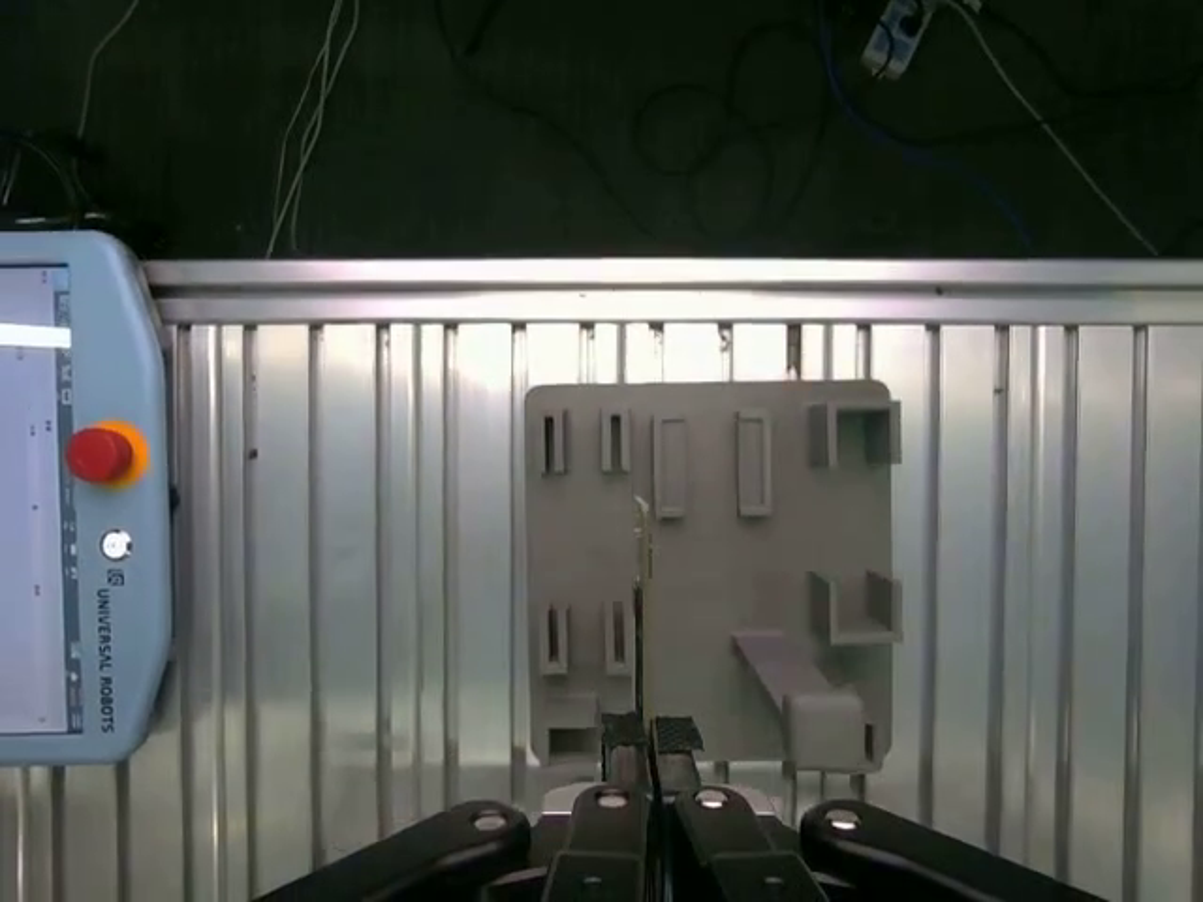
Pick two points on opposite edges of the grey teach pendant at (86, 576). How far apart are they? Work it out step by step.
Physical size ≈ 29.5 cm
Edges: (86, 232), (86, 763)
Size in pixels = 763 − 232 = 531 px
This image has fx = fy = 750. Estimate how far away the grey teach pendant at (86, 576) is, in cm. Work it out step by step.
Depth = focal length × physical size ÷ size in pixels = 750 × 29.5 ÷ 531 = 41.7 cm
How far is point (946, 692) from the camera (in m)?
0.429
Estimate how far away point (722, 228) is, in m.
1.244
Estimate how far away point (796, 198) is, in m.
1.242
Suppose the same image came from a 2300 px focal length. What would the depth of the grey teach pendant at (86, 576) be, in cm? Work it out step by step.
Depth = focal length × physical size ÷ size in pixels = 2300 × 29.5 ÷ 531 = 127.8 cm
